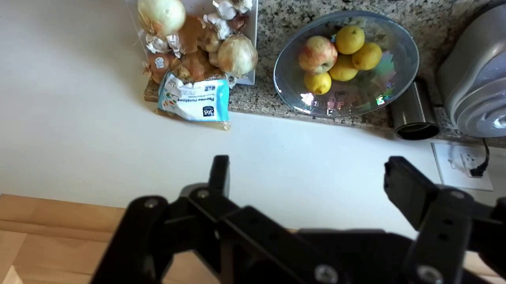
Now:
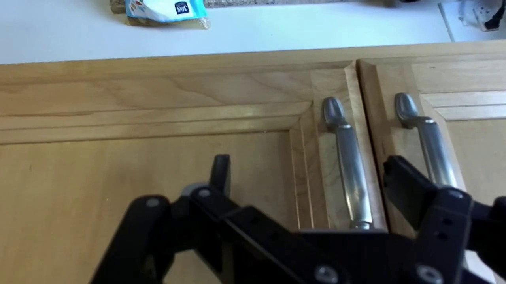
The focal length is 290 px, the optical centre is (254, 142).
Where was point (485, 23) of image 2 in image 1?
[471, 170]
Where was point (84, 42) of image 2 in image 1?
[113, 123]
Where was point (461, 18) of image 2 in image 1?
[450, 160]
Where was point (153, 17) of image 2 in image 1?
[181, 114]
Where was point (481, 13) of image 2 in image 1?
[467, 159]
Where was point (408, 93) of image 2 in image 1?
out of view
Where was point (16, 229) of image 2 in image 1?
out of view
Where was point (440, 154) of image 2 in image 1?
out of view
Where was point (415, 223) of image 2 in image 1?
on the gripper
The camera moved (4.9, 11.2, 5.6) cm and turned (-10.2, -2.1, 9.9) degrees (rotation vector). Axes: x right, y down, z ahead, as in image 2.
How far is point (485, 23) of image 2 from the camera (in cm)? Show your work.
Same point in image 1: (471, 170)
Lens distortion: small
Corrected for the turn = (471, 170) rotated by (10.2, 2.1, -9.9) degrees = (488, 78)
Parallax in y = 78 - 23 = 55 px
Pixels from centre = 78 - 142 = -64 px
Depth = (focal length * move down - pixels from centre * move ahead) / parallax = (290 * 11.2 - (-64) * 5.6) / 55 = (3248 - (-358.4)) / 55 = 3606.4 / 55 = 65.6 cm
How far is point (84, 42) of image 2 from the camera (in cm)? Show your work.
Same point in image 1: (113, 123)
Lens distortion: small
Corrected for the turn = (113, 123) rotated by (10.2, 2.1, -9.9) degrees = (118, 95)
Parallax in y = 95 - 42 = 53 px
Pixels from centre = 95 - 142 = -47 px
Depth = (focal length * move down - pixels from centre * move ahead) / parallax = (290 * 11.2 - (-47) * 5.6) / 53 = (3248 - (-263.2)) / 53 = 3511.2 / 53 = 66.2 cm
